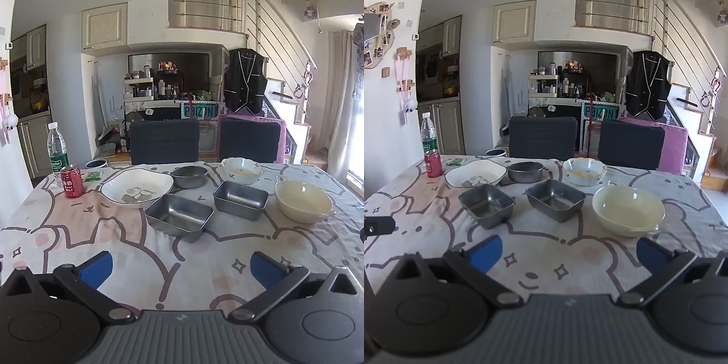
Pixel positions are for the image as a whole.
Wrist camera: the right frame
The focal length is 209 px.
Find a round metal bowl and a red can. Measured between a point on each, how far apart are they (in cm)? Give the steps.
Round metal bowl: at (525, 171), depth ≈ 63.2 cm
Red can: at (433, 167), depth ≈ 64.1 cm
Gap across the image ≈ 36.2 cm
Depth gap = 64.1 - 63.2 = 0.9 cm
Distance = √(gap across the image² + depth gap²) = √(36.2² + 0.9²) = 36.2 cm
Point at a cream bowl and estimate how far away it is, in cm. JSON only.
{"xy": [627, 211], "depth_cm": 54.1}
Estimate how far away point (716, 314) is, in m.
0.040
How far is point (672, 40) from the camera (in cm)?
156.7
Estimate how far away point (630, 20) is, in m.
1.545
